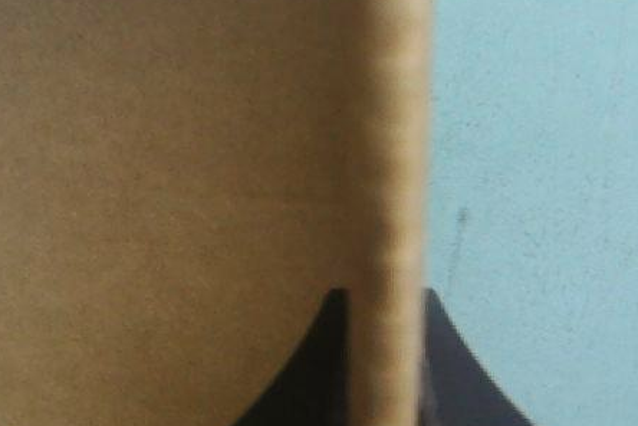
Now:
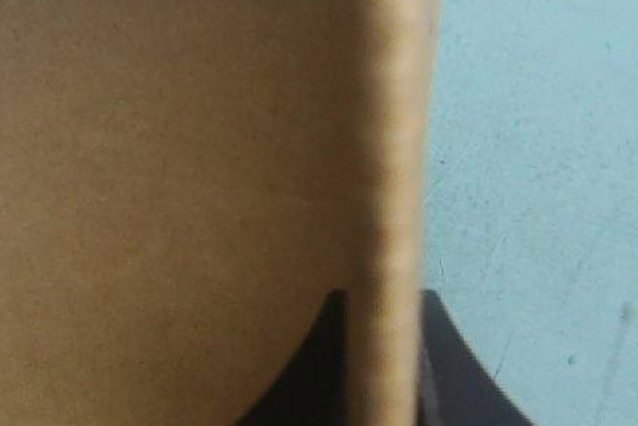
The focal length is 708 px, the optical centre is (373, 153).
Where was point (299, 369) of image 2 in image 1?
on the gripper
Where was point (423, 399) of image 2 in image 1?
on the gripper
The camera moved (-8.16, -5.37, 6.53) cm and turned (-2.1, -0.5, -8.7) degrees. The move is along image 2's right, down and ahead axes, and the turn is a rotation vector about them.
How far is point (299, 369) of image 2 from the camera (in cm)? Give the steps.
Same point in image 1: it moves with the camera, so can't triangulate
Depth ≈ 9.2 cm
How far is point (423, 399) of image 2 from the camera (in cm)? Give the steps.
Same point in image 1: it moves with the camera, so can't triangulate
Depth ≈ 8.5 cm
